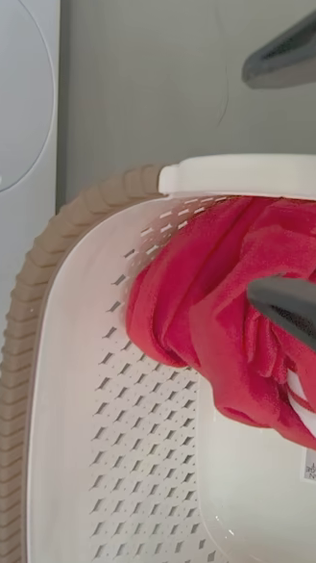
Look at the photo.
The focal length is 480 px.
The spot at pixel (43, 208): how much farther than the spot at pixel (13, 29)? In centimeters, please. 5.3 cm
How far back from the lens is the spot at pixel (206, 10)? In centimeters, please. 26.2 cm
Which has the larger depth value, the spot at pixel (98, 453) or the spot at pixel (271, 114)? the spot at pixel (271, 114)
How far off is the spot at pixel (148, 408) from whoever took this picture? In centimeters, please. 23.8 cm
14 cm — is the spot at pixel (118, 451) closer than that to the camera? nope
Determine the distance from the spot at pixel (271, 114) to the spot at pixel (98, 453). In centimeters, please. 19.9 cm
